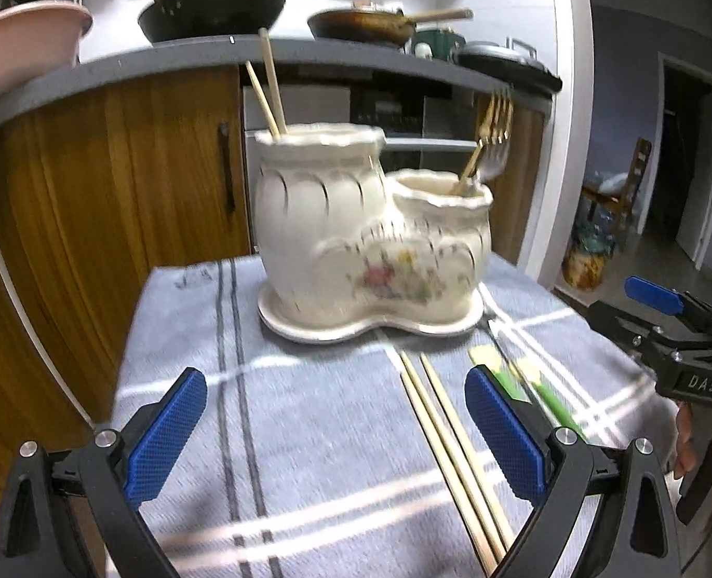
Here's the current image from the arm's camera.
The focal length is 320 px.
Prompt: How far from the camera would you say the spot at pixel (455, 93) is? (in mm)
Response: Approximately 665 mm.

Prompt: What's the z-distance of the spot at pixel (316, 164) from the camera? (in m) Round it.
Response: Approximately 0.17 m.

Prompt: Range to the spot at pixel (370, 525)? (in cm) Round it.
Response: Approximately 13 cm.

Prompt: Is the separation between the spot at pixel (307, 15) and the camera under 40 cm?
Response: No.

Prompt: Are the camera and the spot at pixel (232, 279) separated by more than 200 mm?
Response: Yes.

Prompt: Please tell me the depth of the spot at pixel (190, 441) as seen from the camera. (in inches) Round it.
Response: Approximately 6 in.

